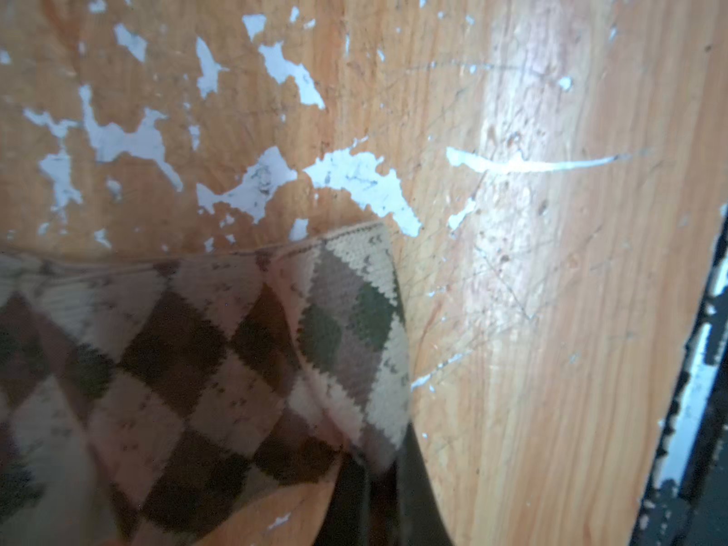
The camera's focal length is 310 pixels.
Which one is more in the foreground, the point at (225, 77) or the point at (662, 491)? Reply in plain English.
The point at (225, 77) is in front.
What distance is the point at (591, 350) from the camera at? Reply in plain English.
It's 10.3 cm away.
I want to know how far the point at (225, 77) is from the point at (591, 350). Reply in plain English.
Approximately 14.4 cm.
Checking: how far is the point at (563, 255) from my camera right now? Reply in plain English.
9.6 cm or so.
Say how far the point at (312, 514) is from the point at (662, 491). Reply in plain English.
Approximately 13.9 cm.
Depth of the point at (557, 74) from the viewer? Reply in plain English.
That's 8.4 cm.
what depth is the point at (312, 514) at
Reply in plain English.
Depth: 12.6 cm.
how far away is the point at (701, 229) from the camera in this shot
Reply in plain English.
I'd say 9.2 cm.
